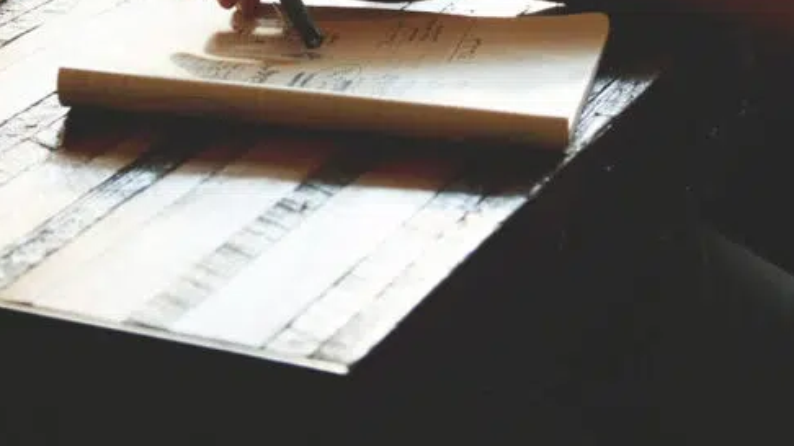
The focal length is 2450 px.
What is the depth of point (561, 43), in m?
1.16
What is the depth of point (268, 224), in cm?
103.7
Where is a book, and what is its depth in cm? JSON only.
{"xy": [347, 71], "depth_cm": 112.9}
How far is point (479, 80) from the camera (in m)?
1.12
